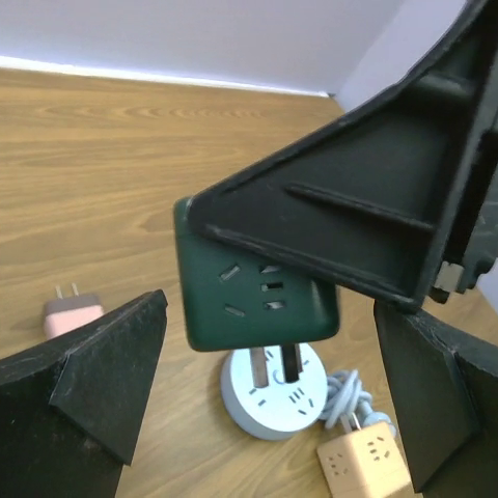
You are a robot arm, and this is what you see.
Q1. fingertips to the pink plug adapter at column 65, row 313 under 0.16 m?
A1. no

